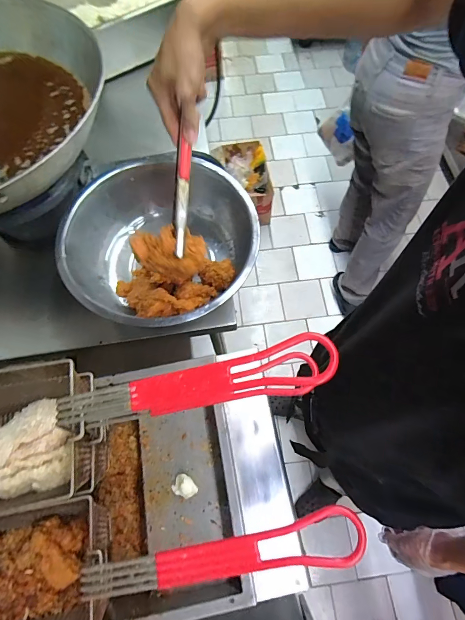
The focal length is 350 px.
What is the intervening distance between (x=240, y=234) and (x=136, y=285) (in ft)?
0.819

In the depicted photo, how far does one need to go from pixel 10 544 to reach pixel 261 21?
2.614 ft

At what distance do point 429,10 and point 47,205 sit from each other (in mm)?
691

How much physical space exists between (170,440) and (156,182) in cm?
54.7

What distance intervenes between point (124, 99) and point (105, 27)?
17.9 centimetres

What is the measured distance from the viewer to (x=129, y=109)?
1025 millimetres

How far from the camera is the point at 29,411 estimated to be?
53.6 centimetres

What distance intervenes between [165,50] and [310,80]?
95.81 inches

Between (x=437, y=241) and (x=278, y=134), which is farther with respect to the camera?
(x=278, y=134)

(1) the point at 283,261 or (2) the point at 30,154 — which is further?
(1) the point at 283,261

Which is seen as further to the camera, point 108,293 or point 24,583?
point 108,293

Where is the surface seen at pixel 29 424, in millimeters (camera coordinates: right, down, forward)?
(-291, 164, 521)

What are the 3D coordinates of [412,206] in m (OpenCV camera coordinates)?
(0.653, -0.373, 1.206)

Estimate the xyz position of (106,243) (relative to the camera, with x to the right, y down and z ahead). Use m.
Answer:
(-0.274, -0.150, 0.789)

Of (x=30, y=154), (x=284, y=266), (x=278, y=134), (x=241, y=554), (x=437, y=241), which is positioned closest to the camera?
(x=437, y=241)

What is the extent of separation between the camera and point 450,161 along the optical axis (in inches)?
68.86

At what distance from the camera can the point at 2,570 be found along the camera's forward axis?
1.765 feet

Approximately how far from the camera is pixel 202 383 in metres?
0.337

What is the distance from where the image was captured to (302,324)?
1.656m

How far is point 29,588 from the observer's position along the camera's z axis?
1.730 feet

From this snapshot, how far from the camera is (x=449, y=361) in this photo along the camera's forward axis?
239 mm

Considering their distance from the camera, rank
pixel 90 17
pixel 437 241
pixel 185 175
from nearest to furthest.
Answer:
pixel 437 241, pixel 185 175, pixel 90 17

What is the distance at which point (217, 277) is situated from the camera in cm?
72.4
